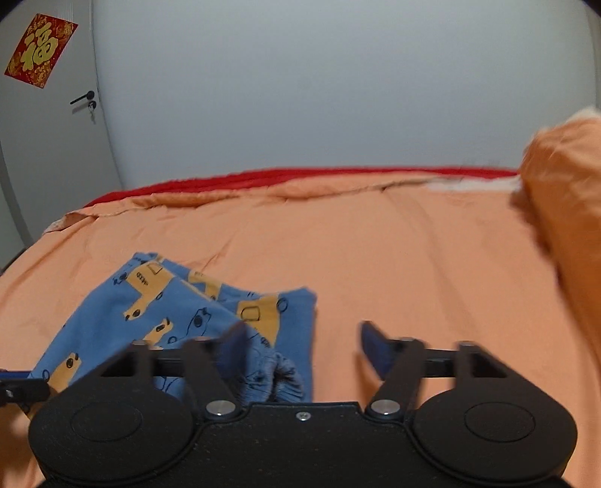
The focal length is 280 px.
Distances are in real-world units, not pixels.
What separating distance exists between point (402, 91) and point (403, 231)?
1134 millimetres

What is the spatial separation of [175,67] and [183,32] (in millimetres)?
203

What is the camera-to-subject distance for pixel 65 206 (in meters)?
1.184

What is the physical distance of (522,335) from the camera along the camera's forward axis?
0.172m

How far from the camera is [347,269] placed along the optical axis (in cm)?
27.3

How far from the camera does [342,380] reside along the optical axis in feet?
0.572

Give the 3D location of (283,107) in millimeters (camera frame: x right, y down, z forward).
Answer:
(-96, -720, 1191)

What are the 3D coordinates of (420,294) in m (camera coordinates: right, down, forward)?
(0.103, 0.031, 0.232)

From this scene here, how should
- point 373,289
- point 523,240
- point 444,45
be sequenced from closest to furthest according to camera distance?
point 373,289 → point 523,240 → point 444,45

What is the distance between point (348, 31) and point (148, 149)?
122.4 centimetres

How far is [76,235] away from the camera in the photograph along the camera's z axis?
43.3cm

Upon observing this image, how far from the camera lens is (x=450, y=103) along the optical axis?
1088mm

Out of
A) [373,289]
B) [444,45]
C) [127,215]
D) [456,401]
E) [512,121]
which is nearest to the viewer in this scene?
[456,401]

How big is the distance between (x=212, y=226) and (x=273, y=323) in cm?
22.6

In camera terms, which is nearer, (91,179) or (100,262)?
(100,262)

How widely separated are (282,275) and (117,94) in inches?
65.51

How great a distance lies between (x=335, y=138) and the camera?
1258 mm

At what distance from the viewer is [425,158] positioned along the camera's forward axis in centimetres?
126.1

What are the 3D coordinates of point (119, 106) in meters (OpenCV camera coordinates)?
(-1.064, -0.885, 1.178)

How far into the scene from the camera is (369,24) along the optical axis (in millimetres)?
923

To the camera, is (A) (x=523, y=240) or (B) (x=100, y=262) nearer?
(A) (x=523, y=240)

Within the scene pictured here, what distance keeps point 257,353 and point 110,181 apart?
177.1 centimetres

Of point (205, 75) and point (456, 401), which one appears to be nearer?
point (456, 401)
